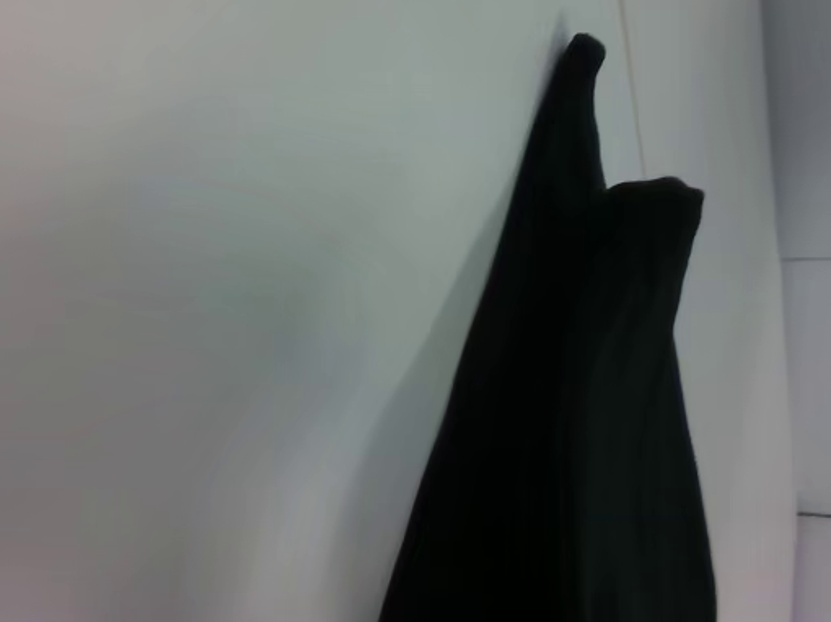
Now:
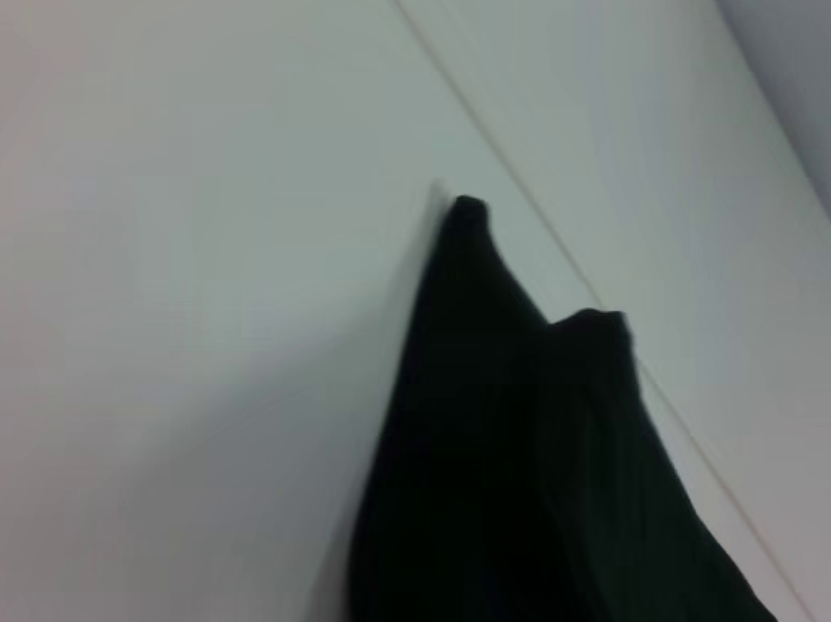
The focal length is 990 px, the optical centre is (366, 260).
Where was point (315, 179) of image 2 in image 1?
out of view
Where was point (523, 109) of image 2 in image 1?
out of view
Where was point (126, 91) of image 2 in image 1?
out of view
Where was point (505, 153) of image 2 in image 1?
out of view
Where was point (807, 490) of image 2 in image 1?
[710, 377]
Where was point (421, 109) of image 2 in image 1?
out of view
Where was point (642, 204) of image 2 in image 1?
[680, 59]
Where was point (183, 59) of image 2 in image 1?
out of view
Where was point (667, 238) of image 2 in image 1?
[686, 102]
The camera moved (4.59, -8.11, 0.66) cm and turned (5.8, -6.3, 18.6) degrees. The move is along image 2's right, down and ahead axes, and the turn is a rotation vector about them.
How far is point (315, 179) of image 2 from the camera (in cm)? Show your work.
Same point in image 1: out of view, so can't triangulate
Depth by eye: about 27.2 cm
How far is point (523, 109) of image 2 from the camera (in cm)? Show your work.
Same point in image 1: out of view, so can't triangulate
Depth by eye: about 42.0 cm
